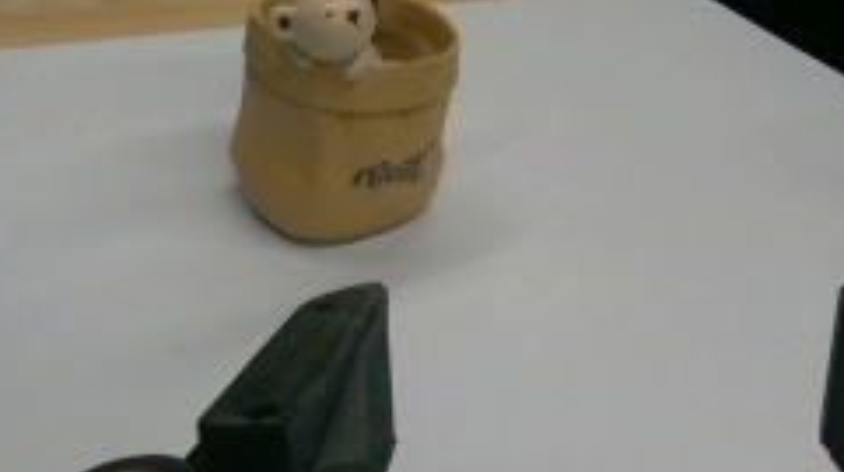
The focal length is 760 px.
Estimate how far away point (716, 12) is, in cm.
67.0
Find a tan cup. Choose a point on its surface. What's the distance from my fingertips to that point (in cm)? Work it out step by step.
Where the fingertips would meet: at (605, 348), depth ≈ 11.2 cm
Tan cup: at (337, 138), depth ≈ 27.3 cm
Ahead = object depth - fingertip depth = 27.3 - 11.2 = 16.1 cm
Right of the fingertips ≈ -8.1 cm
Down from the fingertips ≈ -6.6 cm
Straight-line distance = √(ahead² + right² + down²) = √(16.1² + (-8.1)² + (-6.6)²) = 19.2 cm
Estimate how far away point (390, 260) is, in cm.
30.5
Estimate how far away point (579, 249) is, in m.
0.34
